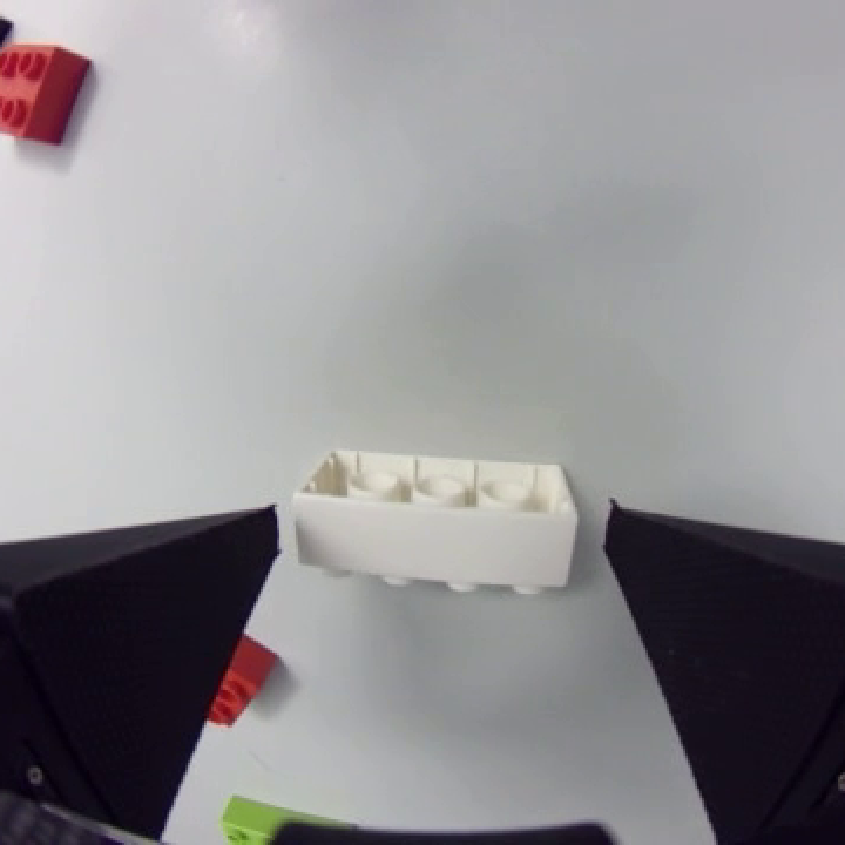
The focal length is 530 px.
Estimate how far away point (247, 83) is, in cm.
12.5
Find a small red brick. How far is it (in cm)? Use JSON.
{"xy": [247, 677], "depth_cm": 14.7}
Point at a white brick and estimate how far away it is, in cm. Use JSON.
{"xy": [433, 517], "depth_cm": 10.2}
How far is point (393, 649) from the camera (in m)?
0.158
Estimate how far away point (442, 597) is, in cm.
15.2
